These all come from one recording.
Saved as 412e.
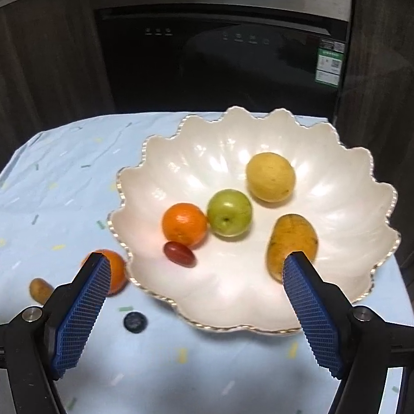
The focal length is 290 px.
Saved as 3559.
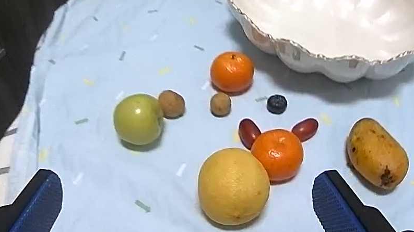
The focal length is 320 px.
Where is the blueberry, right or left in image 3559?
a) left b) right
b
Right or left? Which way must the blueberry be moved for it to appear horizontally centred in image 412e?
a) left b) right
b
